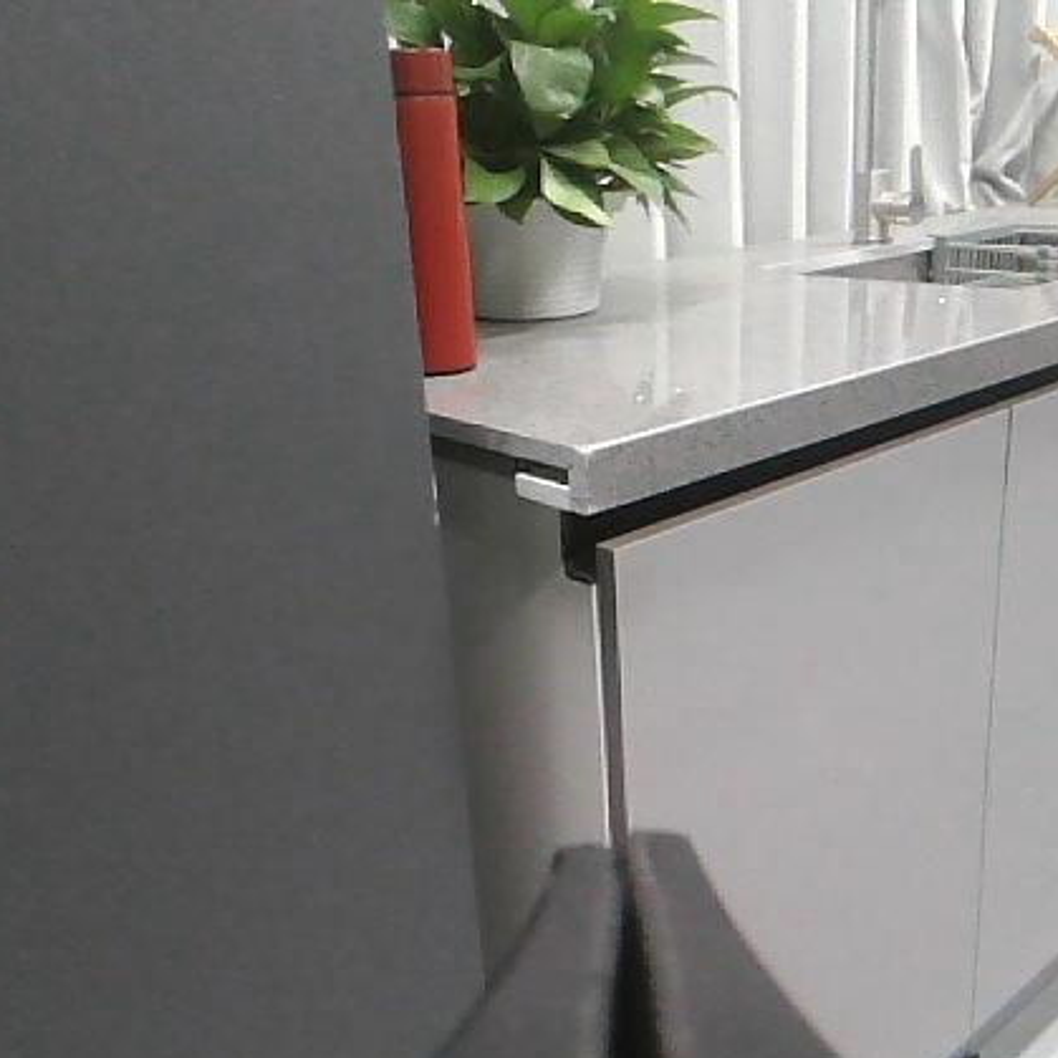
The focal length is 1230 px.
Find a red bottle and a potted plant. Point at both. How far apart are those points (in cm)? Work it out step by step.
Red bottle: at (422, 74), depth ≈ 87.1 cm
Potted plant: at (574, 87), depth ≈ 103.5 cm
Offset across the image ≈ 11.4 cm
Depth offset = 103.5 − 87.1 = 16.4 cm
Straight-line distance = √(offset across the image² + depth offset²) = √(11.4² + 16.4²) = 20.0 cm
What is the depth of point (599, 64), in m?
1.08
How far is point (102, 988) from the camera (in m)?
0.57
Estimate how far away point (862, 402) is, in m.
0.90
